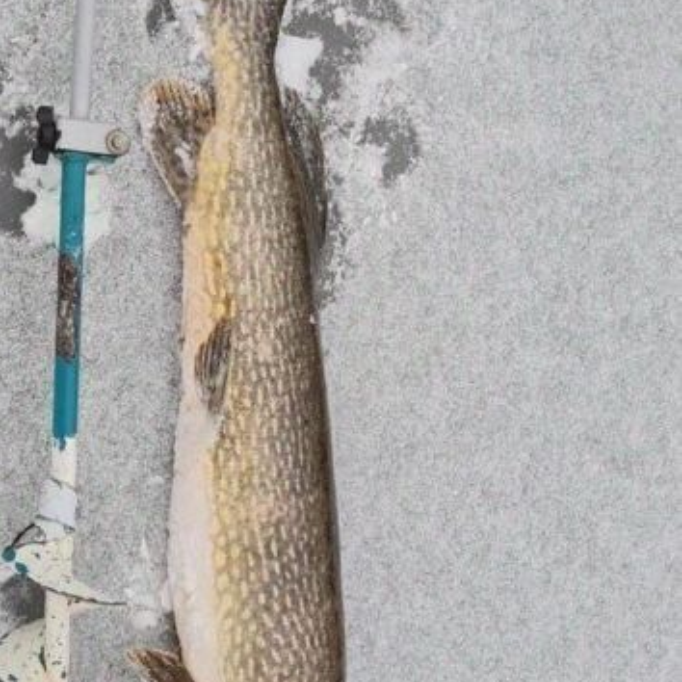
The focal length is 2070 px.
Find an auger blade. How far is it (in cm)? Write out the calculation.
Pixel: (52, 571)
Edges: (10, 546), (120, 603)
Span in pixels = √((120 − 10)² + (603 − 546)²) = 124 px
Physical span ≈ 10.5 cm
Depth = focal length × physical span / span in pixels = 2070 × 10.5 / 124 = 175.3 cm
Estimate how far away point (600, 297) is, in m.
2.065
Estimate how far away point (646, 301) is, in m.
2.080
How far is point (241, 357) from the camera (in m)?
1.837
